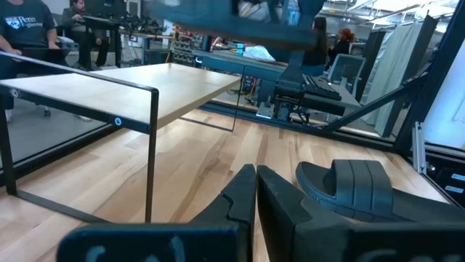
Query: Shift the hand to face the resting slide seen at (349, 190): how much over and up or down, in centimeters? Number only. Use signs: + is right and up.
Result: [17.7, -16.4]
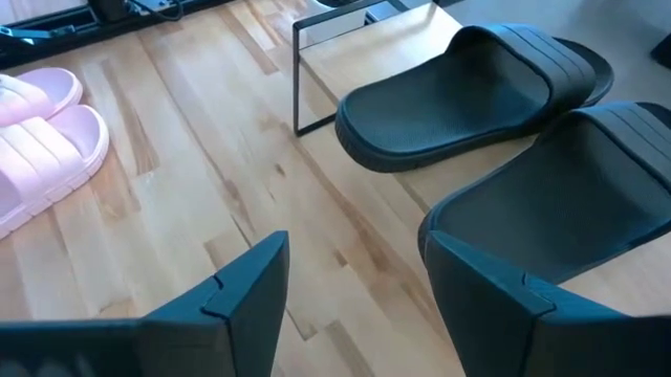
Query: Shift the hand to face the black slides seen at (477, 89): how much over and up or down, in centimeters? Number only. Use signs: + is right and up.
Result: [12.0, 3.1]
